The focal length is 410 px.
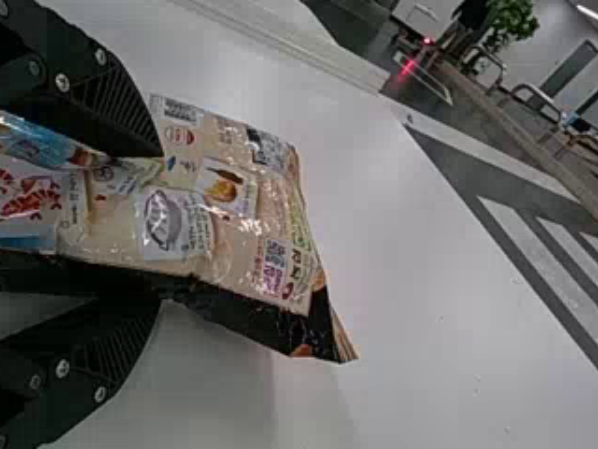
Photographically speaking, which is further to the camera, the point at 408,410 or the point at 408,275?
the point at 408,275

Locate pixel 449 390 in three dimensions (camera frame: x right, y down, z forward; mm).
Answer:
(103, 113, 279)

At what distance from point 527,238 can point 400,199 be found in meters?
3.234

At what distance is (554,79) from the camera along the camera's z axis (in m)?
9.365

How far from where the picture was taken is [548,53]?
902.4 cm

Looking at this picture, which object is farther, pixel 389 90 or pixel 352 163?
pixel 389 90

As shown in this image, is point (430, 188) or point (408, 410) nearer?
point (408, 410)

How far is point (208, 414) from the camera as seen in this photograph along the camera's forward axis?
0.182 meters

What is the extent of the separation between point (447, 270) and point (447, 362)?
4.74 inches

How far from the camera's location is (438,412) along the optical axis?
0.258 meters

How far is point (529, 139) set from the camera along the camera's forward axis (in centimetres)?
641.9

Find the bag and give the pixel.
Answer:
(236, 206)

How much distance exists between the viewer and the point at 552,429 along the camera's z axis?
30.8 centimetres

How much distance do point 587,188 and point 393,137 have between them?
22.542 feet

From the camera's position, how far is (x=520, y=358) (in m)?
0.357

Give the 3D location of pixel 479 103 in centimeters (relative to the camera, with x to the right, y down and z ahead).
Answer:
(311.3, -208.5, 702.4)

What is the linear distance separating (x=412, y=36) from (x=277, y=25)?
7239 millimetres

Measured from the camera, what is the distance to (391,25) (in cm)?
707.6
